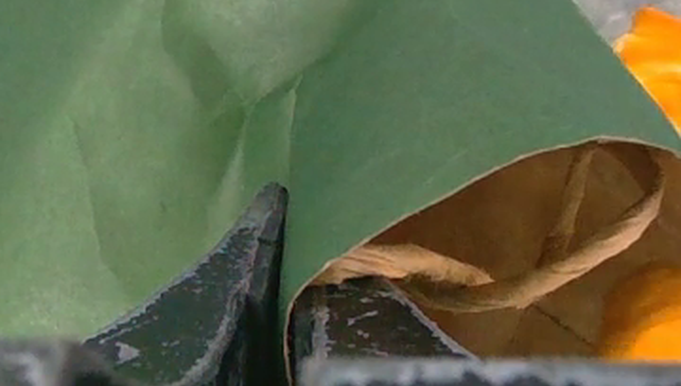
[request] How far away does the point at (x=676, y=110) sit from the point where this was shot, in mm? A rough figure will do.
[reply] 285mm
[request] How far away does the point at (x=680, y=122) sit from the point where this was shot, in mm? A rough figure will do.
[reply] 285mm
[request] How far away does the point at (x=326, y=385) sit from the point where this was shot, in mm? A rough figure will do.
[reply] 35mm
